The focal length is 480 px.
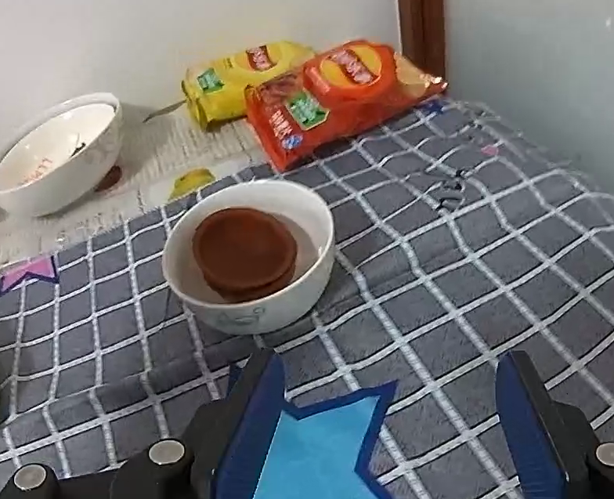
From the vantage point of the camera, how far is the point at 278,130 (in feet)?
1.483

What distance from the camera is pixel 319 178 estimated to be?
1.489 feet

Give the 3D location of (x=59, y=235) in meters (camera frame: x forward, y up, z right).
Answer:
(0.463, 0.013, -0.263)

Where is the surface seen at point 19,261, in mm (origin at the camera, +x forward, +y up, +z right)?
(446, -14, -306)

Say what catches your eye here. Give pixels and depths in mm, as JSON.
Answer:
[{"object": "white bowl", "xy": [272, 312], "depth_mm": 300}]

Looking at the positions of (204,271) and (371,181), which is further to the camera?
(371,181)

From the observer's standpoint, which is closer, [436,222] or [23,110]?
[436,222]

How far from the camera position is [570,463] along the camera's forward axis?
0.067 m

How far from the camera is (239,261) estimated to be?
0.334m

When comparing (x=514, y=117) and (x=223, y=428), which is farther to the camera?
(x=514, y=117)

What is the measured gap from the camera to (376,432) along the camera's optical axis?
0.885 feet

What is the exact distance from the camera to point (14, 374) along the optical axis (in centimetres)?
34.6

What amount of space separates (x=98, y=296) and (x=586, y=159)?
0.545m

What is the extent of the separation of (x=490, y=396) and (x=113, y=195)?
425mm

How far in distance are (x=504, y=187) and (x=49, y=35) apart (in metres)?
0.573

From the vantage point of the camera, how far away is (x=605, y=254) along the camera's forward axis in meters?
0.309

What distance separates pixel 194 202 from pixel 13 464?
28.9 centimetres

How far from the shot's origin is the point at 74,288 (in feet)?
1.350
